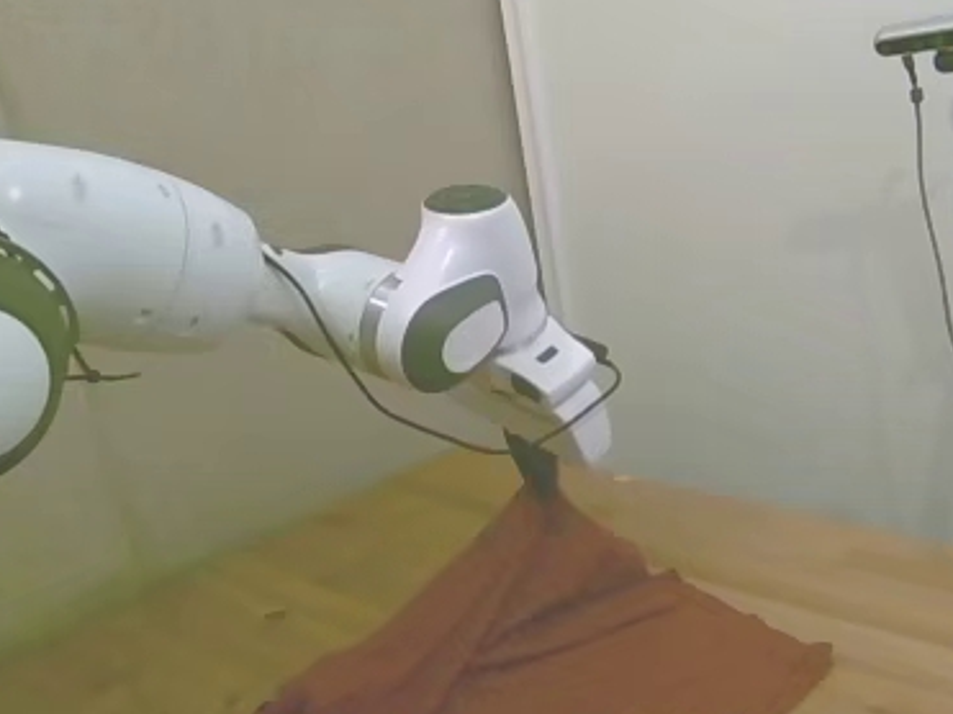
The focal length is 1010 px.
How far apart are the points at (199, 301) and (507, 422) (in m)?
0.422
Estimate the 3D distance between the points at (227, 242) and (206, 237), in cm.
1.5
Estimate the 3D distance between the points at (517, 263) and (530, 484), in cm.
27.6
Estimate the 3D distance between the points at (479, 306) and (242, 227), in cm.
22.2
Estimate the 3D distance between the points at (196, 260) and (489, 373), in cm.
34.6
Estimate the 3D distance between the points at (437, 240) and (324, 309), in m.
0.108
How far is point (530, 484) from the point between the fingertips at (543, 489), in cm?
1.9
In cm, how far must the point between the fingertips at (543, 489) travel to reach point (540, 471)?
4.5
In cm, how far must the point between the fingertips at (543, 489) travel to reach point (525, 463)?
4.6
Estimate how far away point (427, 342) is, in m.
0.768
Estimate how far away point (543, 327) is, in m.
0.895
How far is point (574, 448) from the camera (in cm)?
89.4
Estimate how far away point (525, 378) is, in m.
0.866
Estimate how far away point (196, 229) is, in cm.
57.7
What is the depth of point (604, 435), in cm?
91.1
